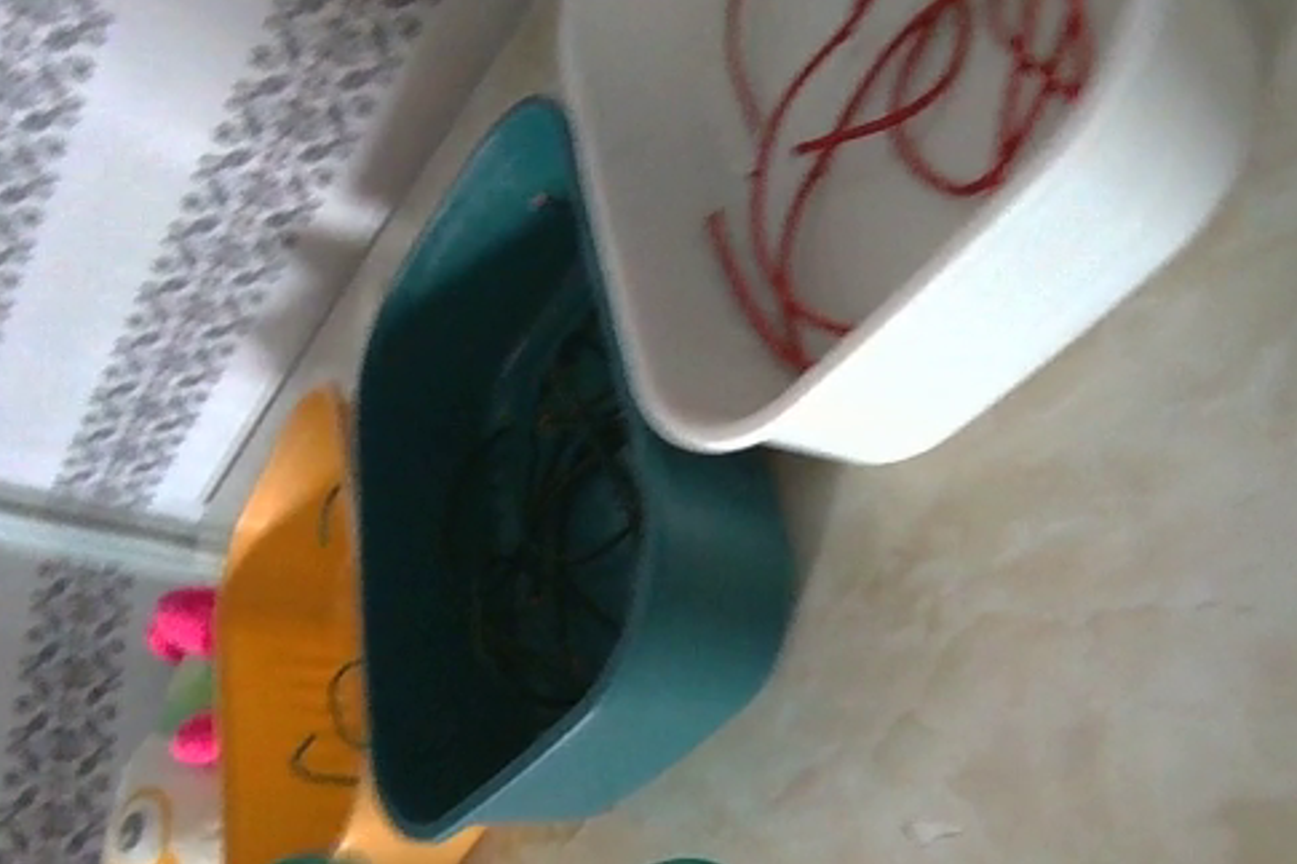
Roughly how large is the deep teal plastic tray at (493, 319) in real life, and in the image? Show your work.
Actual span ≈ 24.0 cm
Edges: (549, 99), (590, 814)
Span in the image = √((590 − 549)² + (814 − 99)²) = 716 px
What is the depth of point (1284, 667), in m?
0.204
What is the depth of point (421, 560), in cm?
40.7
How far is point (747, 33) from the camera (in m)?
0.377
